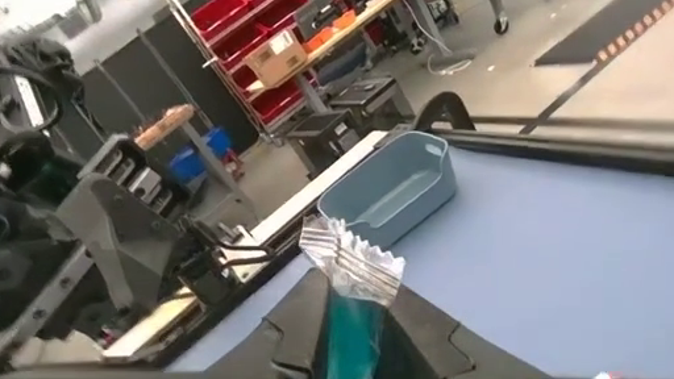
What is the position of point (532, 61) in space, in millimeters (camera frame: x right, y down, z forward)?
(1231, -809, 2811)

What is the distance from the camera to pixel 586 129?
6.359 ft

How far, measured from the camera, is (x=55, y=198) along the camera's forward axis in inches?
12.09

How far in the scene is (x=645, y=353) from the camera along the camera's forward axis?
0.256 m

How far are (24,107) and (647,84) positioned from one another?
231.9cm

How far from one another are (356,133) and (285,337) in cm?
223.6

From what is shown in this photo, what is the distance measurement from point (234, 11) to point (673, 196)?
4070 mm

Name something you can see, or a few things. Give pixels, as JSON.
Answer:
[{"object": "small green clear-wrapped candy", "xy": [349, 316]}]

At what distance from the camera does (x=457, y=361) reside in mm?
62

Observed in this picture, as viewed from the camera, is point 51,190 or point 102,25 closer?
point 51,190

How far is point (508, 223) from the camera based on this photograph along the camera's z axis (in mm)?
409

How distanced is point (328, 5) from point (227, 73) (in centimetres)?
113.6

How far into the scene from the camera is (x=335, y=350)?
9.1 cm

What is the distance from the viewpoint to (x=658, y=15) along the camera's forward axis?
2.413m

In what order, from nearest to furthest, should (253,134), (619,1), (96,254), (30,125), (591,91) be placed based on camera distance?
1. (96,254)
2. (30,125)
3. (591,91)
4. (619,1)
5. (253,134)

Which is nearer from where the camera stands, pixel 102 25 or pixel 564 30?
pixel 564 30

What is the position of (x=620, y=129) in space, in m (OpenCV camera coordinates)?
(1.153, -0.242, 1.817)

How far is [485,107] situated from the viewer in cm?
265.6
